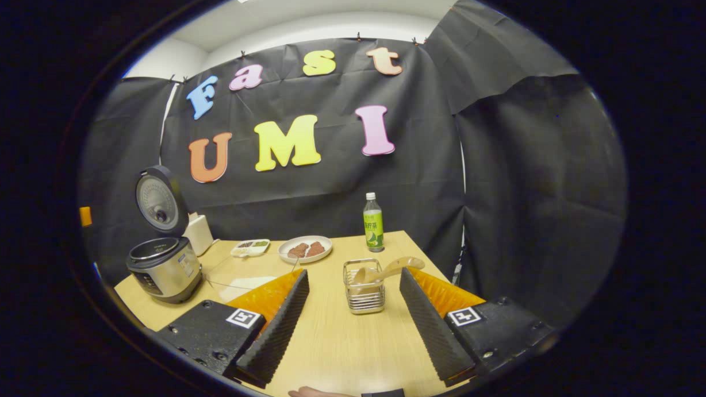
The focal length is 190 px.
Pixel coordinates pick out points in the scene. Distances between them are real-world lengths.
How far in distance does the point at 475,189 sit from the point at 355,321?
0.928m

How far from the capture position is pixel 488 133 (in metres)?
0.670

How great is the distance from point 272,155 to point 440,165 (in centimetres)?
90.0

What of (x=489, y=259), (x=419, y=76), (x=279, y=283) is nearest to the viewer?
(x=279, y=283)

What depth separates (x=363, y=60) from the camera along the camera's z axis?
860 millimetres

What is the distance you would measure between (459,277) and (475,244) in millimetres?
368

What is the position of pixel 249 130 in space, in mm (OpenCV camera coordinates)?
(-561, -426, 837)

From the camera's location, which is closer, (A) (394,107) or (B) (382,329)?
(B) (382,329)

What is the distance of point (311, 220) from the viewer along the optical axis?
3.108 ft

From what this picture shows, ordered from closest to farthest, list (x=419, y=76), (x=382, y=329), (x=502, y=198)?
1. (x=382, y=329)
2. (x=502, y=198)
3. (x=419, y=76)

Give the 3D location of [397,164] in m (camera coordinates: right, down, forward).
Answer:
(0.235, -0.206, 0.946)

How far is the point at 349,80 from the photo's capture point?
88.2 centimetres

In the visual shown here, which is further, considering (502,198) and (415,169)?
(415,169)

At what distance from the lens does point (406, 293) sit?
0.123 meters

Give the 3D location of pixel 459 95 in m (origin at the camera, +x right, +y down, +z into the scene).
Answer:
(0.599, -0.657, 0.762)

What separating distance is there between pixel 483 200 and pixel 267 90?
138.7cm

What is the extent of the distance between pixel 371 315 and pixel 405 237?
1.523ft

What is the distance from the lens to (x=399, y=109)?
0.895m

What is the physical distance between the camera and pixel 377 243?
62.7 centimetres

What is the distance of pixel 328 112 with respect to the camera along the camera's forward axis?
0.905 metres

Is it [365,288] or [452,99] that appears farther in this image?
[452,99]

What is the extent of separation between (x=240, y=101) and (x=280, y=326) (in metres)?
1.199

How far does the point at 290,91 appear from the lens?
0.849m
